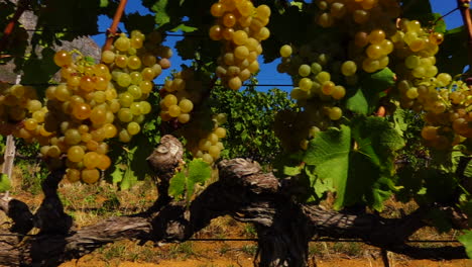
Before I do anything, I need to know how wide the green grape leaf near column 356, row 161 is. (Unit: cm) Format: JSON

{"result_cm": 12.3}

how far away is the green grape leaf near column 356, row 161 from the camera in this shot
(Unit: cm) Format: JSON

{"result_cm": 85.0}

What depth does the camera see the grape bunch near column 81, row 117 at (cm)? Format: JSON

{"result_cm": 79.6}

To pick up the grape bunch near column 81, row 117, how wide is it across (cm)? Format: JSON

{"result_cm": 10.3}

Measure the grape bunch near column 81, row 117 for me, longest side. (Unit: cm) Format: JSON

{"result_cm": 14.7}

